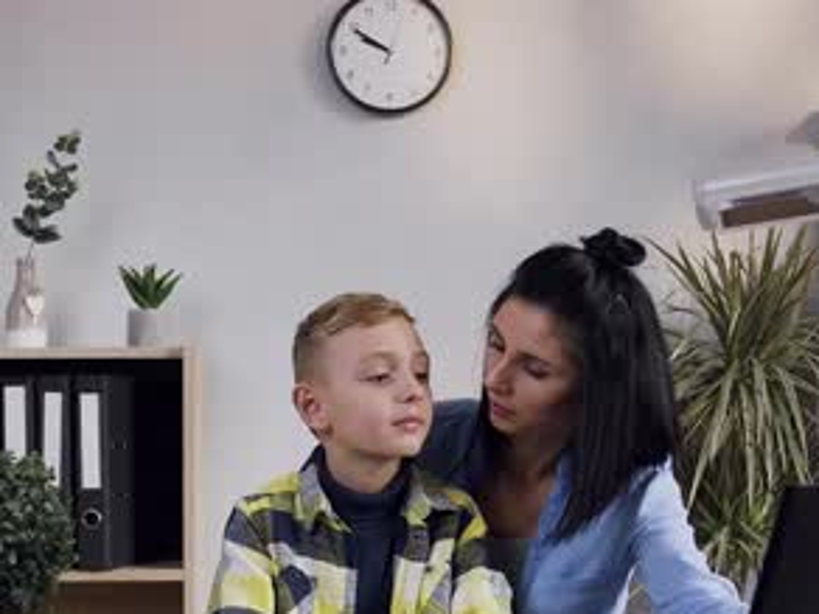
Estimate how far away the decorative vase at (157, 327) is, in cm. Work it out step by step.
Edges: (127, 331), (181, 332)
True size ≈ 11.2 cm
Size in pixels = √((181 − 127)² + (332 − 331)²) = 54 px
Focal length ≈ 1830 px
Depth = focal length × true size ÷ size in pixels = 1830 × 11.2 ÷ 54 = 379.6 cm
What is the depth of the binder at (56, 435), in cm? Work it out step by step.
Edges: (60, 376), (64, 494)
True size ≈ 23.2 cm
Size in pixels = √((64 − 60)² + (494 − 376)²) = 118 px
Depth = focal length × true size ÷ size in pixels = 1830 × 23.2 ÷ 118 = 359.8 cm
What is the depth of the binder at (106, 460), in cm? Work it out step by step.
Edges: (103, 375), (102, 568)
True size ≈ 37.9 cm
Size in pixels = √((103 − 102)² + (568 − 375)²) = 193 px
Depth = focal length × true size ÷ size in pixels = 1830 × 37.9 ÷ 193 = 359.4 cm
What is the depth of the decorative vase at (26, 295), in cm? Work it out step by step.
Edges: (26, 253), (26, 348)
True size ≈ 19.3 cm
Size in pixels = 348 − 253 = 95 px
Depth = focal length × true size ÷ size in pixels = 1830 × 19.3 ÷ 95 = 371.8 cm
